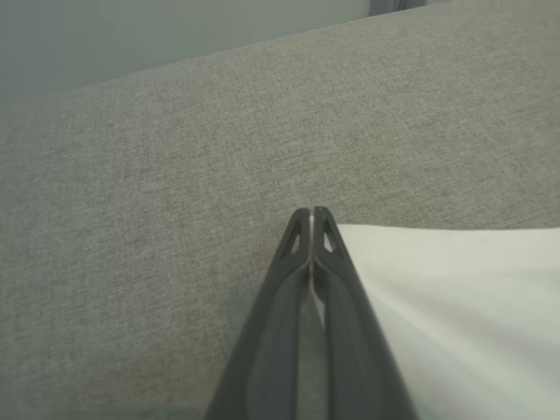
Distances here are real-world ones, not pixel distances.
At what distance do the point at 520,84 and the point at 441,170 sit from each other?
0.260 feet

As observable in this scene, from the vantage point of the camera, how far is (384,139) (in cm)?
13.2

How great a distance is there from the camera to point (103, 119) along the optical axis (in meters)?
0.152

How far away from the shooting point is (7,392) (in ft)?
0.348

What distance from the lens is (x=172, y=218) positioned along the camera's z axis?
12.4 cm

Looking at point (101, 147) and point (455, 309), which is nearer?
point (455, 309)

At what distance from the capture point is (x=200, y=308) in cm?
11.0

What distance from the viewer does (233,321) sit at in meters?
0.108

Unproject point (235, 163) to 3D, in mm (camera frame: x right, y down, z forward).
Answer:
(-20, -22, 132)

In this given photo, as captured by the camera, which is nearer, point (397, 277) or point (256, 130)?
point (397, 277)

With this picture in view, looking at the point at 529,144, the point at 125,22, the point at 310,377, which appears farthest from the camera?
the point at 125,22

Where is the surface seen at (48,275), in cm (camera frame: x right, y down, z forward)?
(-9.4, 2.7, 12.0)

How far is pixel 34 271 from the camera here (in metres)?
0.121

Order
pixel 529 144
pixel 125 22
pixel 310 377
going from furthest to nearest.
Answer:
pixel 125 22 > pixel 529 144 > pixel 310 377

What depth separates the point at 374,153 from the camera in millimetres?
129

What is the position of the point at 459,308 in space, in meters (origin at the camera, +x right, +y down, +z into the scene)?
(0.064, 0.036, 0.097)

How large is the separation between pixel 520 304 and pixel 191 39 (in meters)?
0.494

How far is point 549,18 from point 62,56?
0.547 m

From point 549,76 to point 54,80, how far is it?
1.893ft

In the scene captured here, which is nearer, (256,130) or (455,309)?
(455,309)

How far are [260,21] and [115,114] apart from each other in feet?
1.214

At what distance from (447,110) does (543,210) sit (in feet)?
0.209

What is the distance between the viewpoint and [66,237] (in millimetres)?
125
